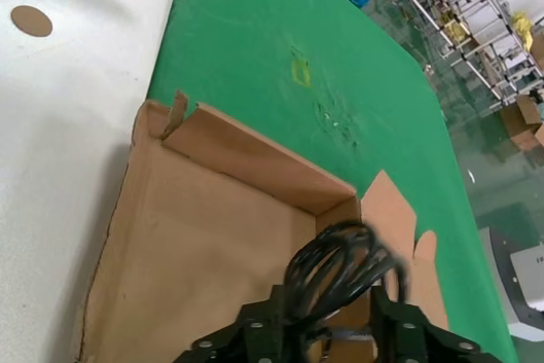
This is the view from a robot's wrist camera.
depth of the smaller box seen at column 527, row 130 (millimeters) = 4782
